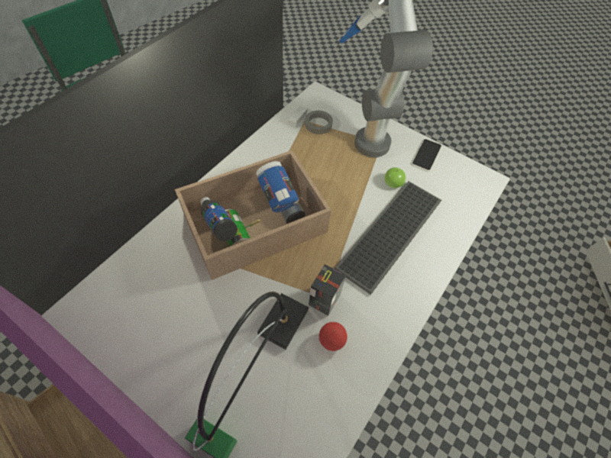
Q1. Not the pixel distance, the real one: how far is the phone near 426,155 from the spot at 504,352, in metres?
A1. I'd say 1.18 meters.

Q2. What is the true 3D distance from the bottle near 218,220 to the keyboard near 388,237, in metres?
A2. Somewhere around 0.52 meters.

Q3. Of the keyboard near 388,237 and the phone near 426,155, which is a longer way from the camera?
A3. My answer is the phone.

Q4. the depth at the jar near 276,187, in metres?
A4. The jar near 276,187 sits about 1.16 meters away.

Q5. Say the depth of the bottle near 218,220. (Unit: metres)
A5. Its depth is about 1.10 meters.

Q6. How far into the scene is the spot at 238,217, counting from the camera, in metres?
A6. Maybe 1.22 meters.

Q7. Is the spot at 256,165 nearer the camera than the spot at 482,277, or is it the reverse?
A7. The spot at 256,165 sits closer.

